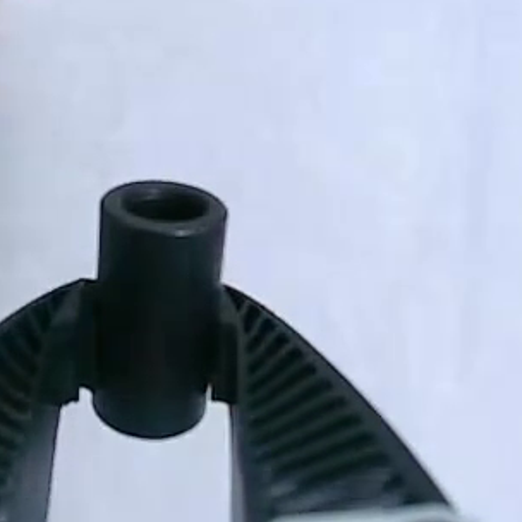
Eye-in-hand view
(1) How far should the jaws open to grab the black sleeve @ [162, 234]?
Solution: Around 21 millimeters.
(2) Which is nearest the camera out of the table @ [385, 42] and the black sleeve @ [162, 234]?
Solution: The black sleeve.
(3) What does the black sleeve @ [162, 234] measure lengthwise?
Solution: Around 43 millimeters.
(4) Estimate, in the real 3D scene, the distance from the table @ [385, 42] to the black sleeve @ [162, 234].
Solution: Around 160 millimeters.
